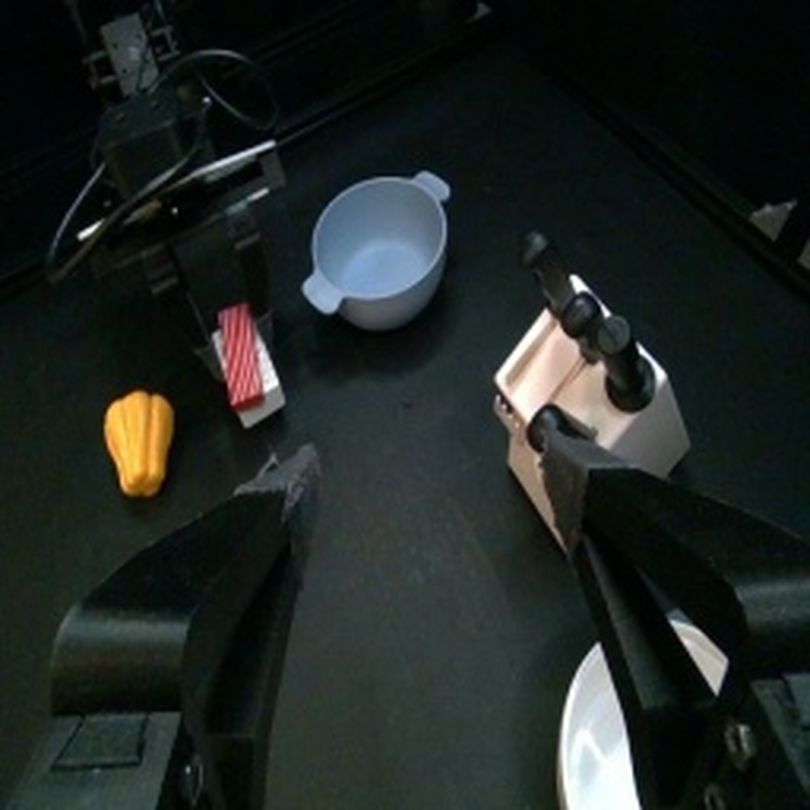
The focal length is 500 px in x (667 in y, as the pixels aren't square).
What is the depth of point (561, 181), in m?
0.55
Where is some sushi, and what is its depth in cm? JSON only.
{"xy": [242, 359], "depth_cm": 42.9}
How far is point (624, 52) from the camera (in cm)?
72.1
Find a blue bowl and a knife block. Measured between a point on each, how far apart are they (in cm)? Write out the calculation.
Blue bowl: at (381, 254), depth ≈ 52.2 cm
Knife block: at (586, 381), depth ≈ 31.8 cm
Difference in the image plane ≈ 17.8 cm
Depth difference = 52.2 - 31.8 = 20.4 cm
Straight-line distance = sqrt(difference in the image plane^2 + depth difference^2) = sqrt(17.8^2 + 20.4^2) = 27.1 cm
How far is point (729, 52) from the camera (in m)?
0.66
